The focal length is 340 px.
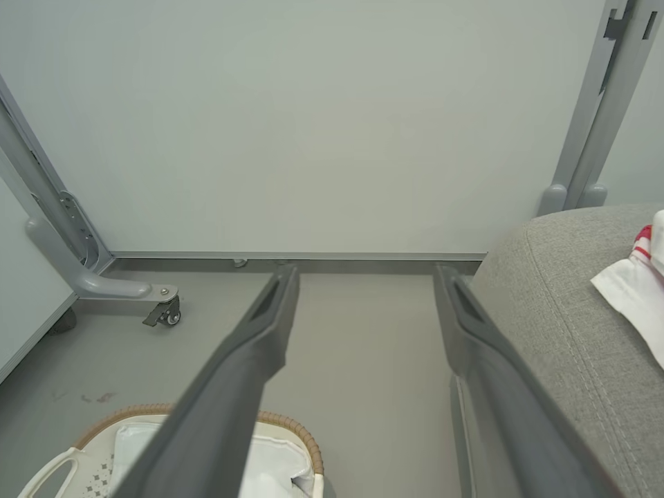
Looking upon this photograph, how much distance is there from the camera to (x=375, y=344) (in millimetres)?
629

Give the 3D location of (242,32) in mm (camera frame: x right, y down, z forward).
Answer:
(-131, -316, 497)

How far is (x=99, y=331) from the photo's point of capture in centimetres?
73.6

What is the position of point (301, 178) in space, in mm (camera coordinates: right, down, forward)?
(-56, -131, 634)

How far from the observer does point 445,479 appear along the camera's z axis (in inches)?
17.51

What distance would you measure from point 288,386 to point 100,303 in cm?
51.9

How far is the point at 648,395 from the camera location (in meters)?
0.18

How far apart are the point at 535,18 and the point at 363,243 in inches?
18.12

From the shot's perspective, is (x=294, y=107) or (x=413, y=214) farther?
(x=413, y=214)

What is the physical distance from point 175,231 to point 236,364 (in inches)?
29.59

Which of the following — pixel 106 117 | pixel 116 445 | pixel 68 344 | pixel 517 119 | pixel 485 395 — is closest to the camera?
pixel 485 395

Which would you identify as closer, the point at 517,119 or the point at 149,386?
the point at 517,119

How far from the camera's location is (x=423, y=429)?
498 millimetres

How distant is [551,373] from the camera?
230 mm

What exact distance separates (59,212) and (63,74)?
11.61 inches

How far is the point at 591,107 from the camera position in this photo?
49.1 centimetres

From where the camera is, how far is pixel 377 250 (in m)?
0.71

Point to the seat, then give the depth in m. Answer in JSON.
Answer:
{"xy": [568, 332], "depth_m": 0.236}
